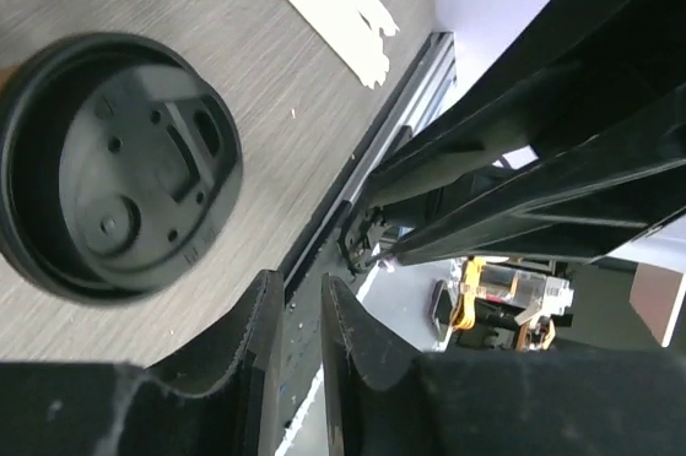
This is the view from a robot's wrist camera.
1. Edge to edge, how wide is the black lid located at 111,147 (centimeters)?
7.9
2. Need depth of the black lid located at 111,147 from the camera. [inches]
5.3
